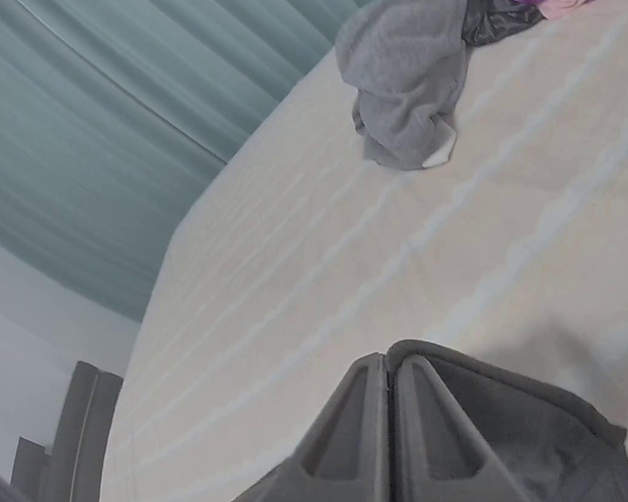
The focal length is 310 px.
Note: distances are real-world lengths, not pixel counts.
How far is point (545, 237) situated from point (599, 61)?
166 millimetres

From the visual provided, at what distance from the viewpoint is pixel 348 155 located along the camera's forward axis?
1.369 feet

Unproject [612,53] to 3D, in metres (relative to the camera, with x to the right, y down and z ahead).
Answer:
(0.232, -0.150, 0.145)

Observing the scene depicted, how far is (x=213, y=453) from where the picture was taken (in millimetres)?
354

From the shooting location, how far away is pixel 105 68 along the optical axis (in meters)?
1.205

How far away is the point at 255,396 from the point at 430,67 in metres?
0.390

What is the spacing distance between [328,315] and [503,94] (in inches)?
10.39

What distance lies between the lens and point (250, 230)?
1.960ft

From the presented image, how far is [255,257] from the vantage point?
19.90 inches

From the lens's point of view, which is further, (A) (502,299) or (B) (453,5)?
(B) (453,5)

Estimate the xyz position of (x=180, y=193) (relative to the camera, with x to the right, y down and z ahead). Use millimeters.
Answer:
(-718, -285, 1645)

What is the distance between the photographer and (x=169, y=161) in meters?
1.525

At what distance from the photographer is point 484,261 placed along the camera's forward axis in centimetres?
18.7

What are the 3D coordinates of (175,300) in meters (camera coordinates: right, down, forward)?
(-0.370, 0.137, 0.837)

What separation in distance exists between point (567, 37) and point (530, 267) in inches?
9.23

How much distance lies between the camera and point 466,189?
0.223 metres

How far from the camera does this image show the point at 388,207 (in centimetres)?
29.4

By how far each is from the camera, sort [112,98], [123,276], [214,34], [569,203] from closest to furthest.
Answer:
[569,203], [214,34], [112,98], [123,276]

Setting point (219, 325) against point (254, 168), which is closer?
point (219, 325)

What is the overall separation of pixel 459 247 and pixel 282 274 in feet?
0.812

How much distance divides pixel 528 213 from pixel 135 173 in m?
1.803

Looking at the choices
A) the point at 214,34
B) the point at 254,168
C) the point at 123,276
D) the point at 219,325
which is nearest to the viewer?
the point at 219,325
